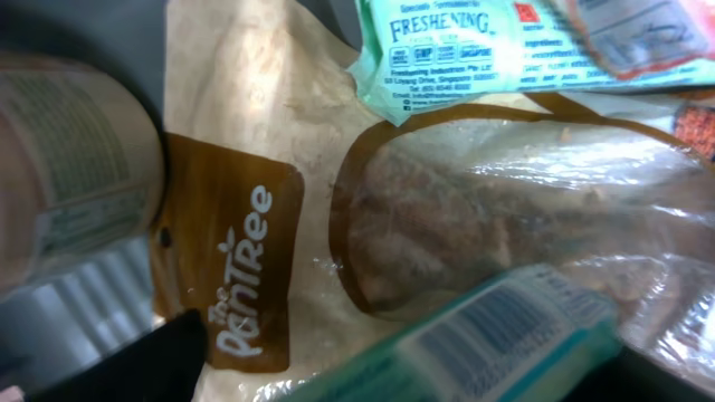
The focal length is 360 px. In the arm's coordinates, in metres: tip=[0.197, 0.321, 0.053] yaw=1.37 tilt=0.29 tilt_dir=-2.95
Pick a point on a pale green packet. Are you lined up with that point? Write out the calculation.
Pale green packet: pixel (515, 342)
Spot straight below the gripper: (358, 316)
Gap right in the picture ≈ 0.032 m
Gap up in the picture ≈ 0.014 m, ignoring height (the point only appears below the landing spot because of the viewpoint)
Picture right, in the arm's axes = (cos(yaw), sin(yaw)) = (cos(1.37), sin(1.37)) = (0.199, 0.980)
Picture up, in the arm's axes = (-sin(yaw), cos(yaw)) = (-0.980, 0.199)
Move = gap right × picture right + gap up × picture up = 0.032 × (0.199, 0.980) + 0.014 × (-0.980, 0.199) = (-0.007, 0.034) m
New position = tip + move = (0.197, 0.321) + (-0.007, 0.034) = (0.190, 0.355) m
Distance to move = √((-0.007)² + 0.034²) = 0.035 m
Lined up (within 0.02 m)? 0.035 ≥ 0.02, so no
